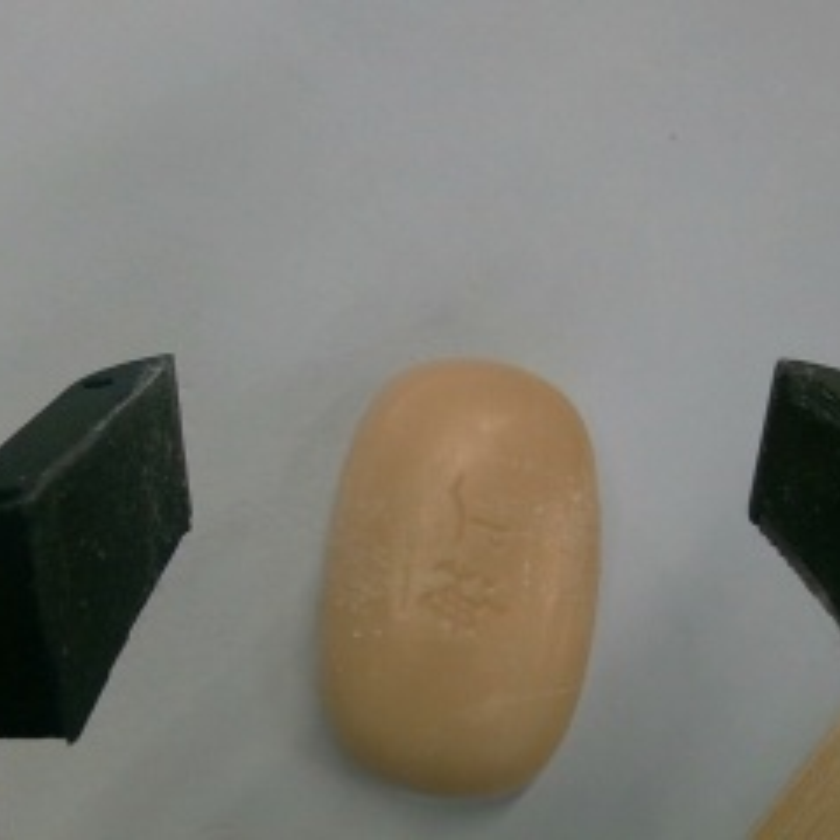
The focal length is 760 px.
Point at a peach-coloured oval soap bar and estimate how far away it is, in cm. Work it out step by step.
Position in the image: (463, 579)
Opposite edges: (437, 791), (485, 363)
Size in pixels = √((485 − 437)² + (791 − 363)²) = 431 px
Physical size ≈ 8.8 cm
Depth = focal length × physical size ÷ size in pixels = 760 × 8.8 ÷ 431 = 15.5 cm
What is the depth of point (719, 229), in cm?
21.0
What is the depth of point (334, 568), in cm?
15.6
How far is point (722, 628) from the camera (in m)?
0.180
